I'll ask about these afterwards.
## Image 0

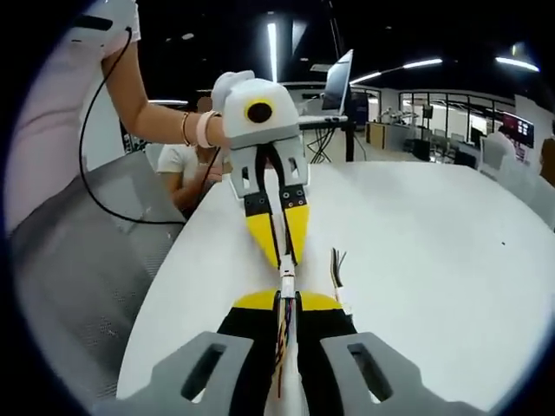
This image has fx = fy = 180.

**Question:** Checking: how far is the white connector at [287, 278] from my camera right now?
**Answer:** roughly 0.14 m

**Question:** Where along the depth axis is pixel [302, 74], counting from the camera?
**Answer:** roughly 4.24 m

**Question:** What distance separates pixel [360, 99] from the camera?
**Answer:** roughly 4.20 m

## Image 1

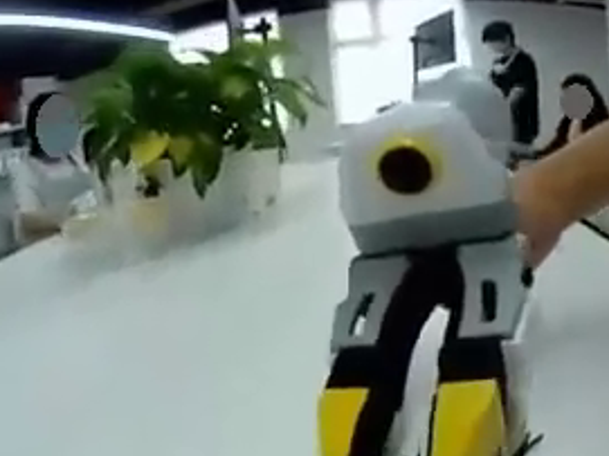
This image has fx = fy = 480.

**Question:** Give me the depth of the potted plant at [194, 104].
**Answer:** roughly 0.66 m

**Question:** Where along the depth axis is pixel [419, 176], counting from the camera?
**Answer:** roughly 0.20 m

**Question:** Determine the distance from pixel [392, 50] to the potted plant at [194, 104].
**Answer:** roughly 5.32 m

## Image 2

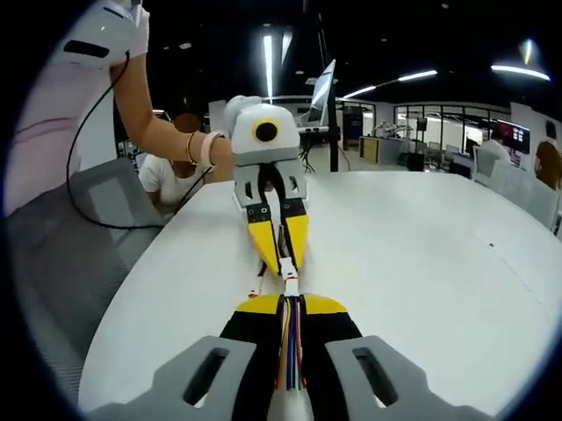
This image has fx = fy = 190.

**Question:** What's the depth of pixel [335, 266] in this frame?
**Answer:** roughly 0.20 m

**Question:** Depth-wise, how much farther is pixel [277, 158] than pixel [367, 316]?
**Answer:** roughly 0.07 m

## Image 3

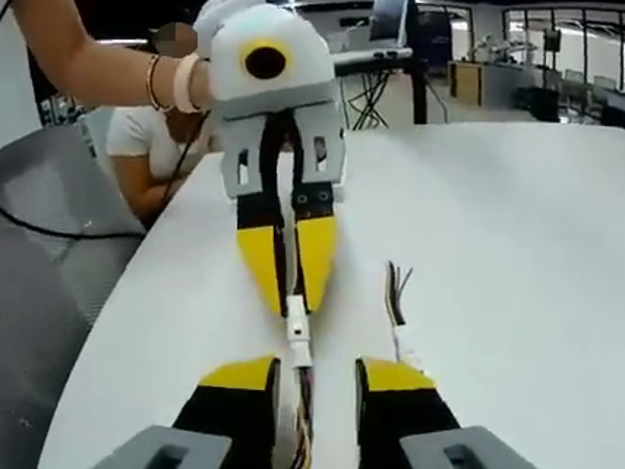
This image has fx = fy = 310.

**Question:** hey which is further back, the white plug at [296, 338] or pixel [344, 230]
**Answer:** pixel [344, 230]

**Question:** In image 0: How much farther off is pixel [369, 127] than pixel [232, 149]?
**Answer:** roughly 4.13 m

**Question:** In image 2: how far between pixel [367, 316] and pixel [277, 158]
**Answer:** roughly 0.19 m

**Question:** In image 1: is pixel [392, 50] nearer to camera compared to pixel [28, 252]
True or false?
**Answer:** false

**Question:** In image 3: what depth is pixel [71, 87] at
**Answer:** roughly 0.25 m

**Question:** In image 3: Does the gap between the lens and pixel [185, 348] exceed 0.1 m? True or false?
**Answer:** true

